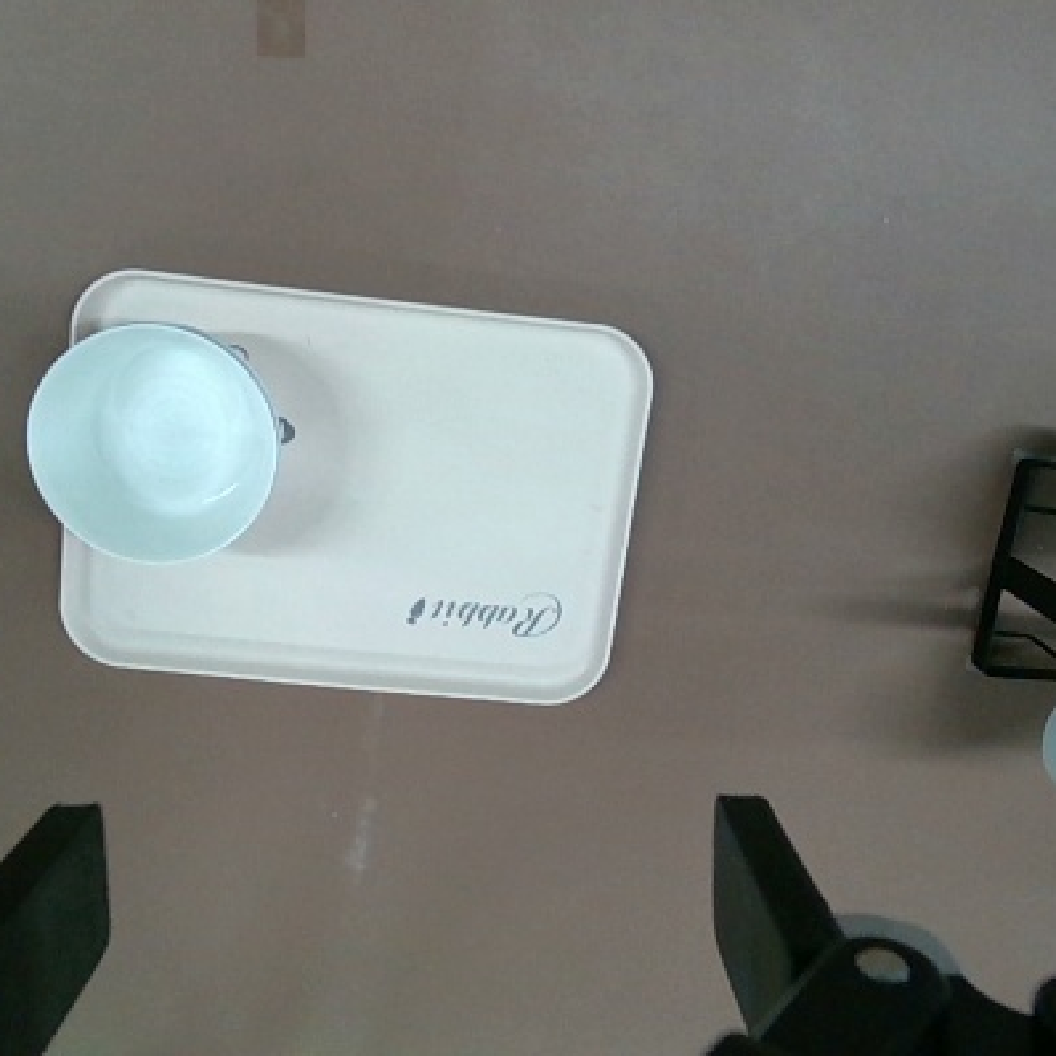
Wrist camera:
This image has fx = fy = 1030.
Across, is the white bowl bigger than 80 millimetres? yes
